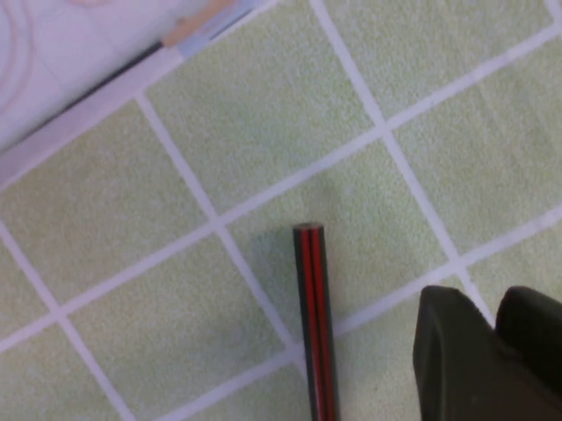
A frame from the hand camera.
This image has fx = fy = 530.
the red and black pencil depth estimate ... 13 centimetres
